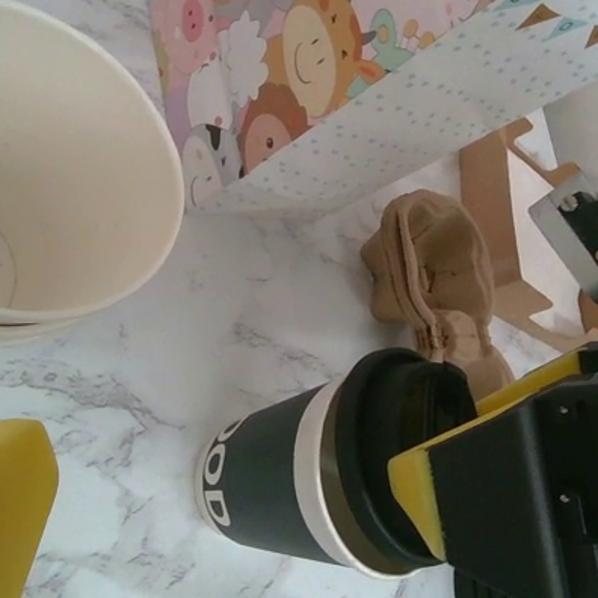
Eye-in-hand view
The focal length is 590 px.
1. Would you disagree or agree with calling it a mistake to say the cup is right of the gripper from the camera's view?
agree
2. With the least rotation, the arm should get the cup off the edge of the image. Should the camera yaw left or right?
right
